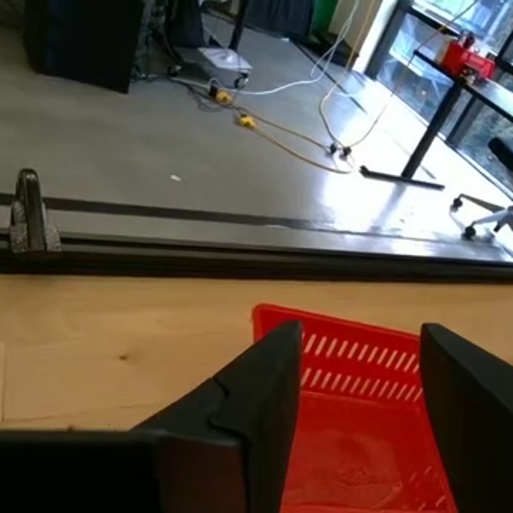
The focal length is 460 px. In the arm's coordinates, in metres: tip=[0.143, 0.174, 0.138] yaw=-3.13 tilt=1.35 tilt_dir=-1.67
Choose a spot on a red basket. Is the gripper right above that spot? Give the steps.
Red basket: pixel (364, 455)
Spot straight below the gripper: below the image
Offset right in the image: about 0.090 m
Offset up in the image: about 0.084 m
Image right, in the arm's axes = (cos(yaw), sin(yaw)) = (cos(-3.13), sin(-3.13)) = (-1.000, -0.012)
Image up, in the arm's axes = (-sin(yaw), cos(yaw)) = (0.012, -1.000)
Move = offset right * image right + offset up * image up = 0.090 * (-1.000, -0.012) + 0.084 * (0.012, -1.000) = (-0.089, -0.085) m
Target = tip + move = (0.143, 0.174) + (-0.089, -0.085) = (0.054, 0.089) m
Distance to move = sqrt((-0.089)^2 + (-0.085)^2) = 0.123 m
Lined up (within 0.02 m)? 0.123 >= 0.02, so no
